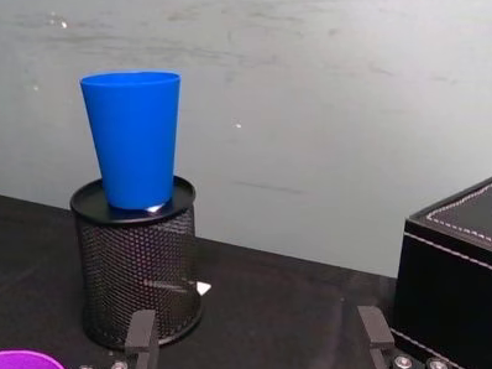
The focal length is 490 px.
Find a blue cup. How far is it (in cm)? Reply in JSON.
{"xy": [131, 105], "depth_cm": 28.4}
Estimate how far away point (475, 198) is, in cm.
33.0
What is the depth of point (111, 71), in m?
0.799
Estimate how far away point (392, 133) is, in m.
0.628
